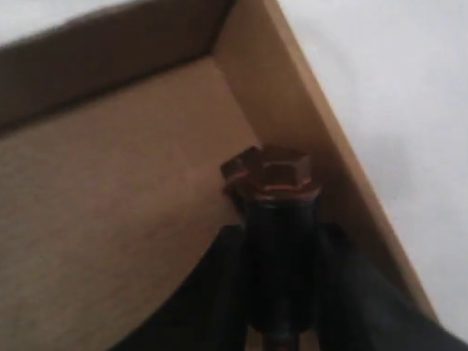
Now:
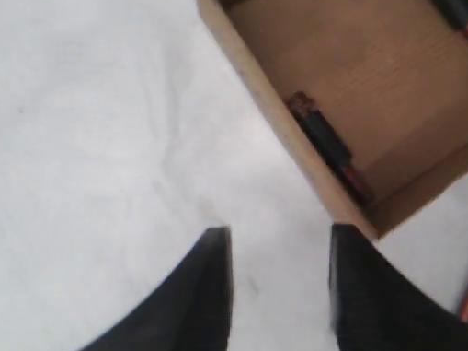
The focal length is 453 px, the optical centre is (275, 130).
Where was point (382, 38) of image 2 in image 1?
out of view
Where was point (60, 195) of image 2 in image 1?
out of view
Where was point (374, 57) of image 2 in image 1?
out of view
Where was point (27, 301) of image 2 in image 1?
out of view
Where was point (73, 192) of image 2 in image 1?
out of view
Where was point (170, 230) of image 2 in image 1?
out of view
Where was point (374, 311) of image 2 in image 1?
on the gripper
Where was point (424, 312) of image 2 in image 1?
on the gripper
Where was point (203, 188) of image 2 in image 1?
out of view
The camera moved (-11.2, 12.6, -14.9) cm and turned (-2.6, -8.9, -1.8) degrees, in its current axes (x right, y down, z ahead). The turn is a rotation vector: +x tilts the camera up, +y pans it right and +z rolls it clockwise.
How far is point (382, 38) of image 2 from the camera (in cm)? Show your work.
Same point in image 1: out of view, so can't triangulate
Estimated depth ≈ 29.8 cm
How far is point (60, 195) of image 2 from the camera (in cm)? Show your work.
Same point in image 1: out of view, so can't triangulate
Estimated depth ≈ 25.8 cm
